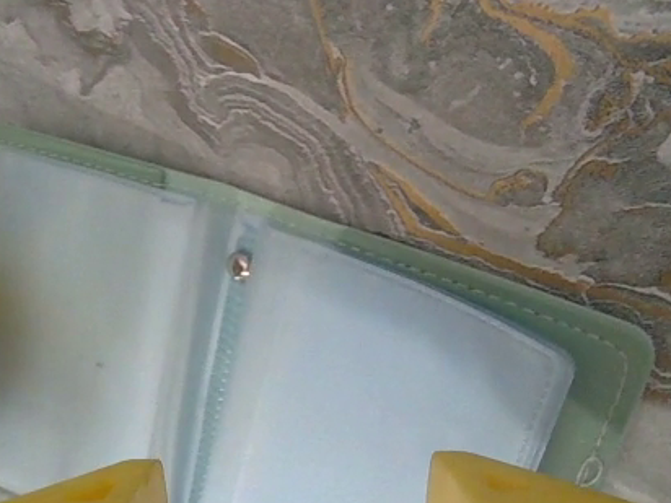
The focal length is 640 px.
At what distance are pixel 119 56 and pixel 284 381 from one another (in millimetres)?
84

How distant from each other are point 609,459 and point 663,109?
0.200 ft

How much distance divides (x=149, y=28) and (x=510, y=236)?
0.296ft

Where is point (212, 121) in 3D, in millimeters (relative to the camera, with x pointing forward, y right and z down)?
(137, -27, -28)

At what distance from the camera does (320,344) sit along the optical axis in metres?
0.135

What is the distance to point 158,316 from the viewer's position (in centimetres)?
15.3

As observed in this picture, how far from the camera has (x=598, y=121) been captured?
0.107m

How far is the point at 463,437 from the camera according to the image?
0.126 meters

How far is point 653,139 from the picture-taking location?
0.343 ft

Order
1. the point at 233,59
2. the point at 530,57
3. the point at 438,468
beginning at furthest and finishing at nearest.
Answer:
the point at 233,59 > the point at 530,57 > the point at 438,468

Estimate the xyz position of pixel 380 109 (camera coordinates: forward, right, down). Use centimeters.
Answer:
(12.2, 0.8, -2.7)

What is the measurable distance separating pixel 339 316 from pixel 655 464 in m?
0.062

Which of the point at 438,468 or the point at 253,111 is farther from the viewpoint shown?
the point at 253,111

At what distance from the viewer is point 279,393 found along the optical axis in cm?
14.1

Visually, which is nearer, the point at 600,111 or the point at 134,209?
the point at 600,111

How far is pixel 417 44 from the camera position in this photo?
0.383 ft

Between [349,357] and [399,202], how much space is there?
34 millimetres

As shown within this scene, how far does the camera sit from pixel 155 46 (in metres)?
0.140

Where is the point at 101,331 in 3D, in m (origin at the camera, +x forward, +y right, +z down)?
(0.162, -0.061, 0.021)

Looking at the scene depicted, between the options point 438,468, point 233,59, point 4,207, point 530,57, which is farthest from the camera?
point 4,207

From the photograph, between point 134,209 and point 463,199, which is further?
point 134,209

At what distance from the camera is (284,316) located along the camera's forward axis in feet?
0.451

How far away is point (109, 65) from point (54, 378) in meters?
0.087
